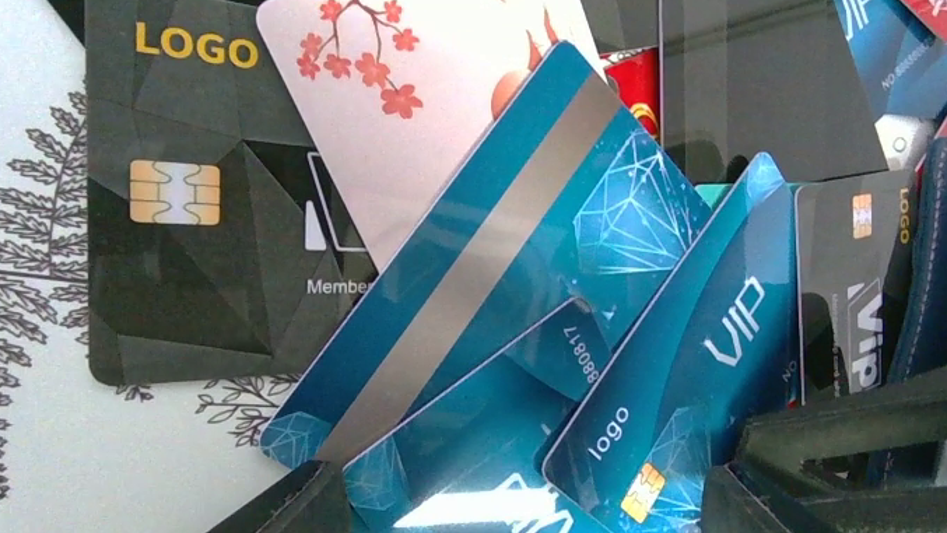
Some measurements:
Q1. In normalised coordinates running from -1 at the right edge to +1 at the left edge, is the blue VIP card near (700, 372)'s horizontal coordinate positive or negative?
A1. Negative

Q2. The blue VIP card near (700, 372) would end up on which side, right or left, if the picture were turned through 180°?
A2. Left

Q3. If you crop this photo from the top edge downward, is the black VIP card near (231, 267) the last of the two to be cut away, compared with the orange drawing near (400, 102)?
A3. Yes

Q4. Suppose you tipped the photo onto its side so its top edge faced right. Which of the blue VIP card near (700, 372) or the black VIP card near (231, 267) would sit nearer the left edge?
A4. The blue VIP card

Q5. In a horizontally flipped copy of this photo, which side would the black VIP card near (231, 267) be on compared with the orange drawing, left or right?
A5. Right

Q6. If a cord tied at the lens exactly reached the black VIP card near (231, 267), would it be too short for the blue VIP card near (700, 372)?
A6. Yes

